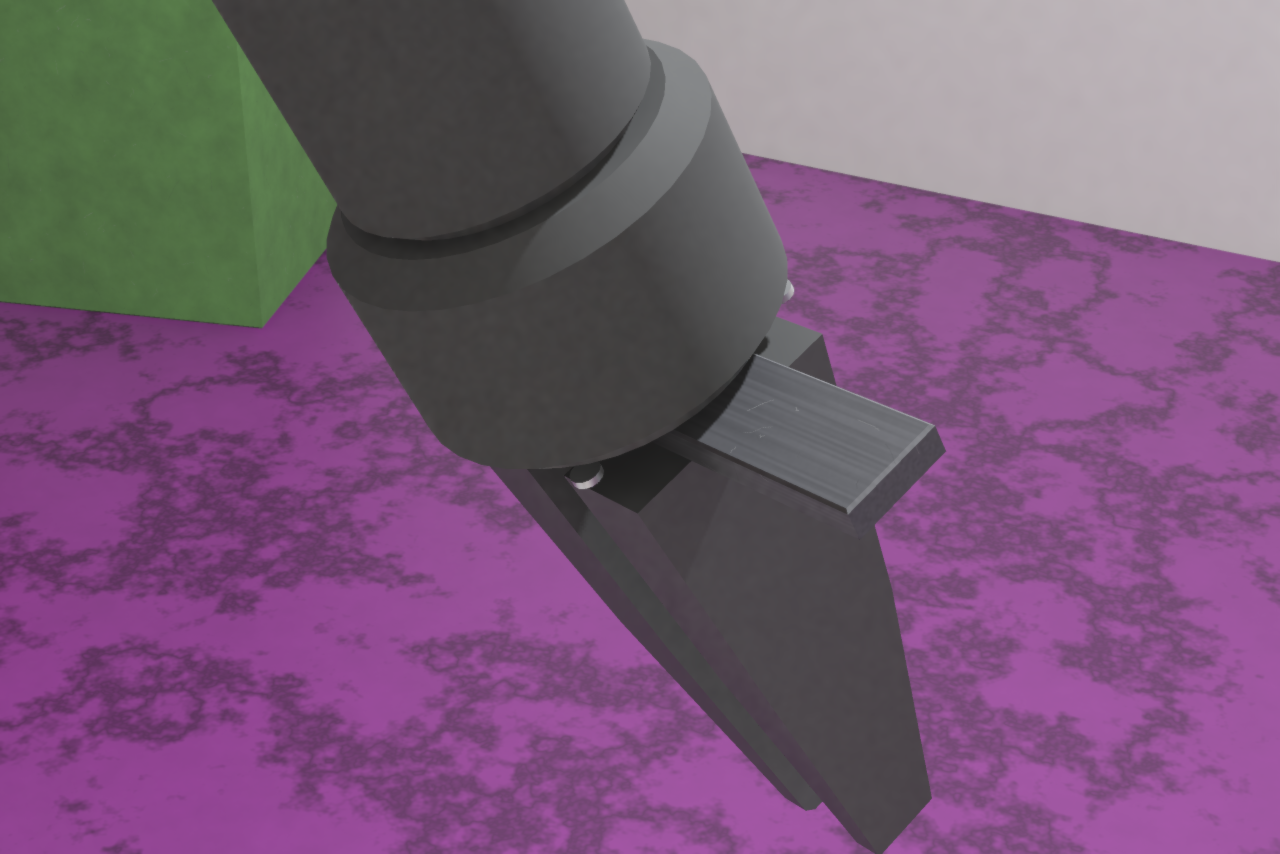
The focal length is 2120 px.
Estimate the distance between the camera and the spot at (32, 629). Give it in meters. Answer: ~2.37 meters
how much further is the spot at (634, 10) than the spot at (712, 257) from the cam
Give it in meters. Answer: ~3.29 meters
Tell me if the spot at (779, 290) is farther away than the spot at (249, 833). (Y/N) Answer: N
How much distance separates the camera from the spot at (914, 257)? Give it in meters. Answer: ~3.24 meters
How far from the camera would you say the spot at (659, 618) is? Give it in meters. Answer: ~0.36 meters
